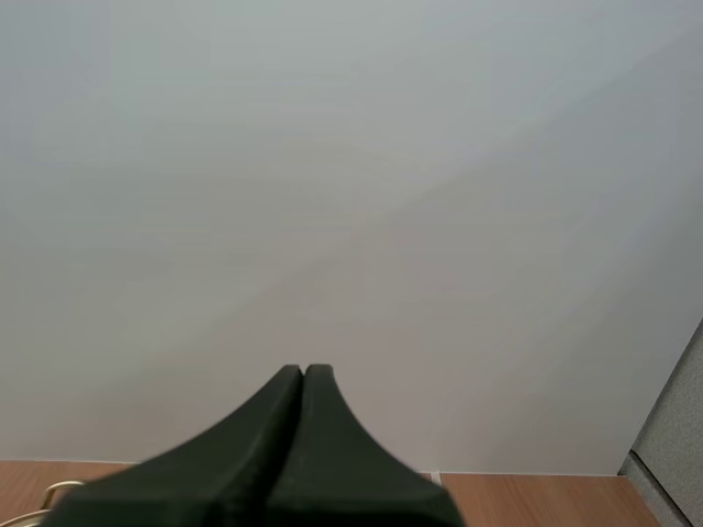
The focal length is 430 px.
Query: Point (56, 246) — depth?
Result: 41.3 cm.
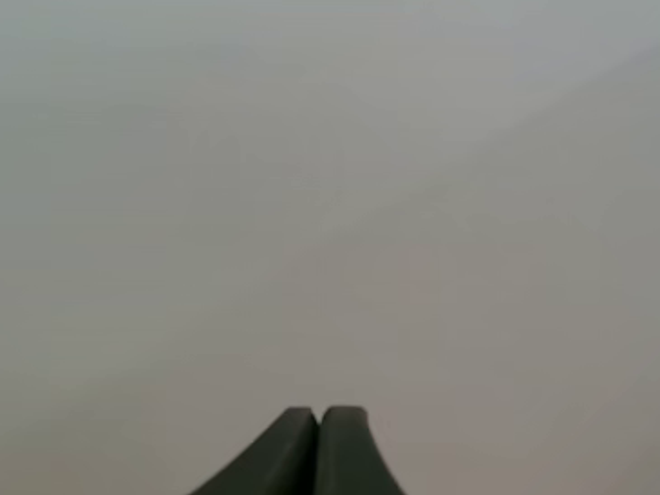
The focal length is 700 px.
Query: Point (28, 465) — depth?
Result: 52.9 cm.
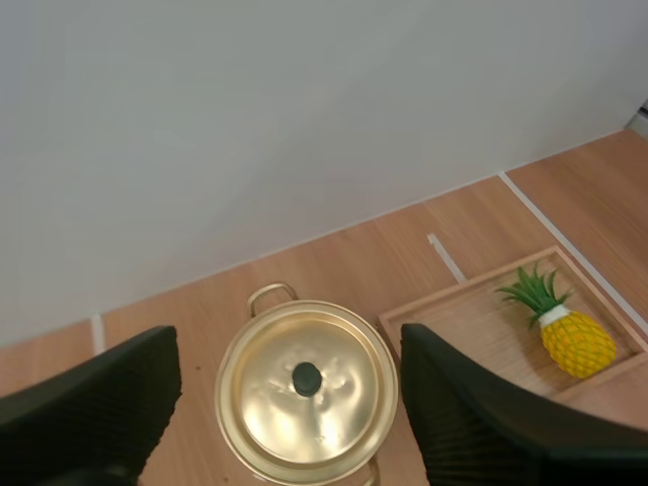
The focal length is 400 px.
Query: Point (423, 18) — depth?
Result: 34.1 cm.
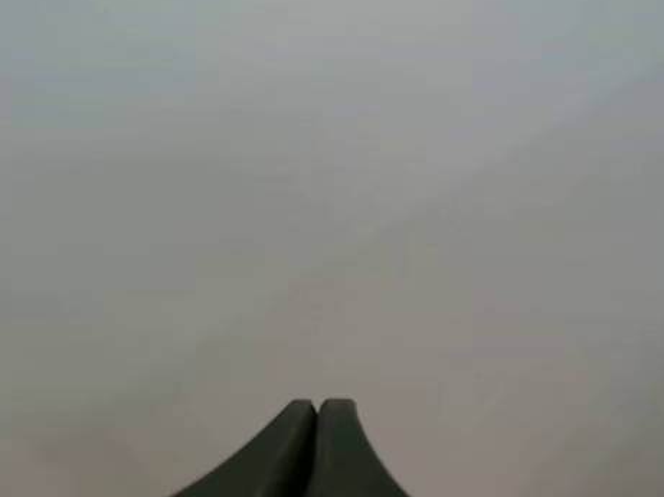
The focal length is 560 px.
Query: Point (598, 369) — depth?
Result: 45.4 cm.
